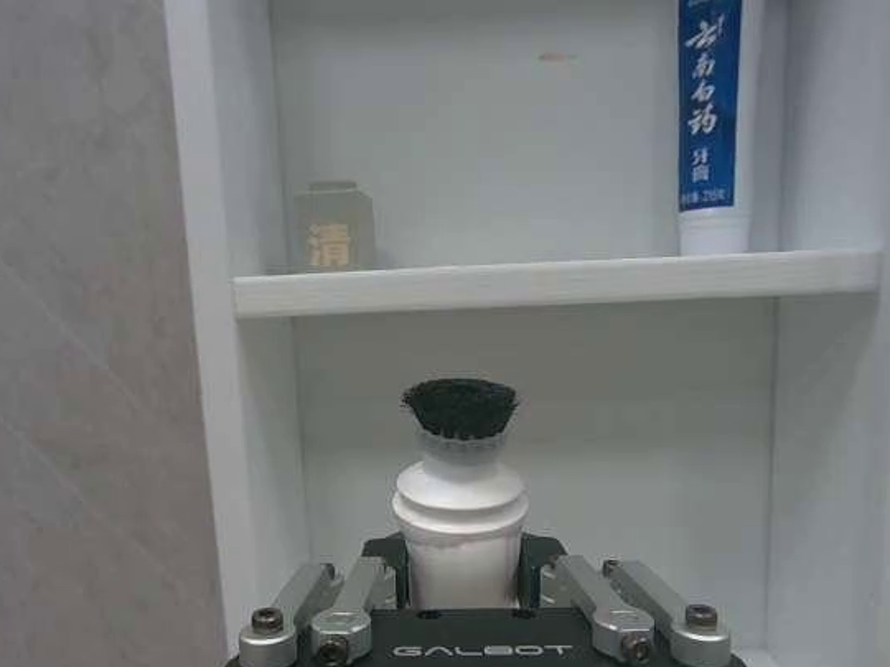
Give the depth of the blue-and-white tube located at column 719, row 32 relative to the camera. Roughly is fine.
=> Looks like 12 in.
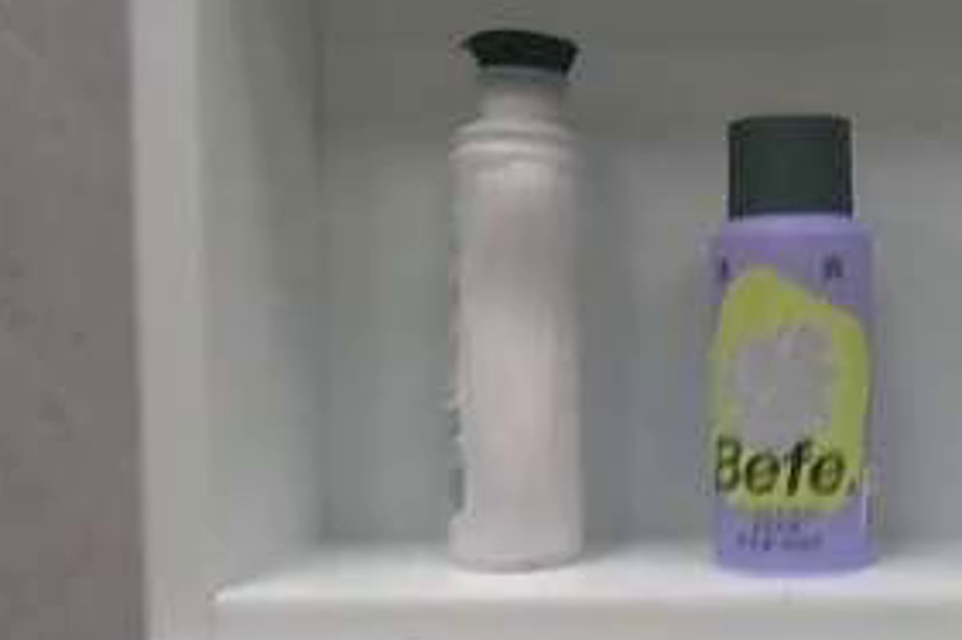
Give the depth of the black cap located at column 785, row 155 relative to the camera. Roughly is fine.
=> Looks like 14 in.
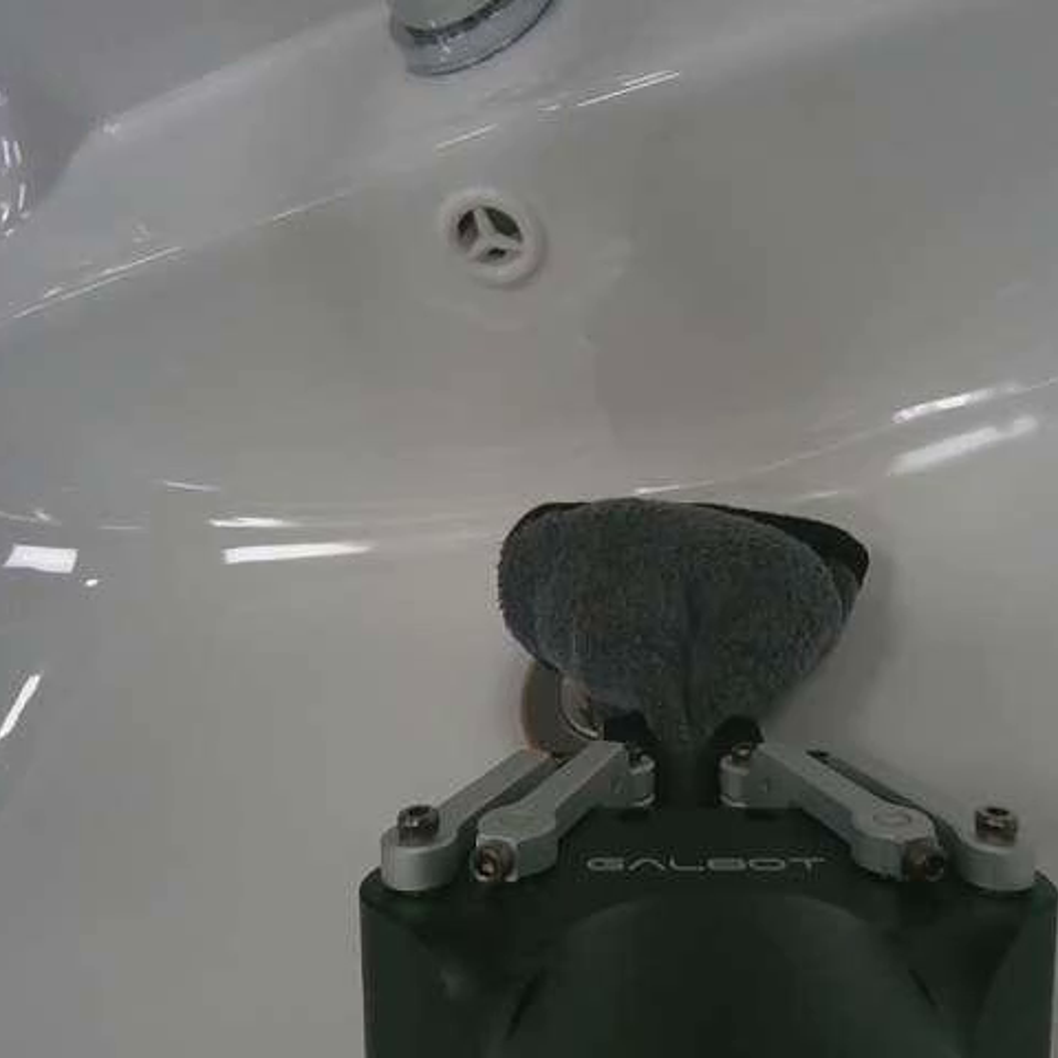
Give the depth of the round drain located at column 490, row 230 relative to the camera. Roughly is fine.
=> Looks like 9 in.
